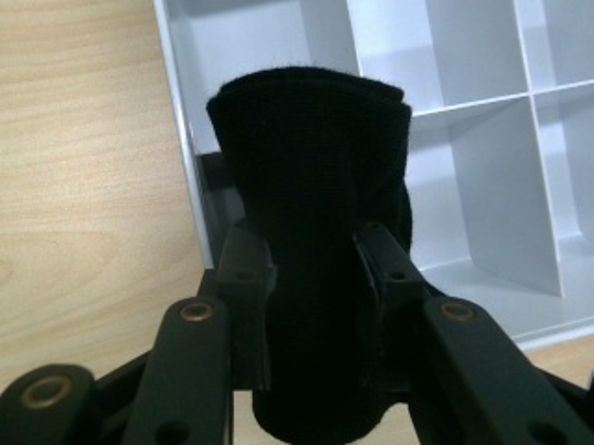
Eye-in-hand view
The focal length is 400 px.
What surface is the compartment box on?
It is on a light wood-grain surface.

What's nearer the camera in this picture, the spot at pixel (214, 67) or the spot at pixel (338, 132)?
The spot at pixel (338, 132)

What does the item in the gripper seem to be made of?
Soft knitted fabric.

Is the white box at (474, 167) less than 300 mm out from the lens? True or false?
True

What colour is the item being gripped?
The gripped item is black.

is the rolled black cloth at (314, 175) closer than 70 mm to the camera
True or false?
False

